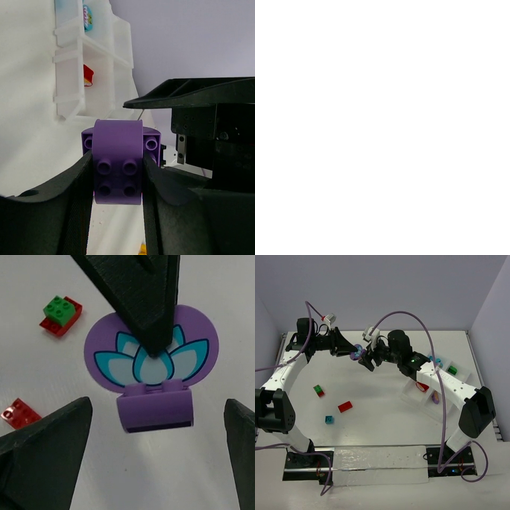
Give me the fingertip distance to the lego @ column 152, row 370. 2.2 centimeters.
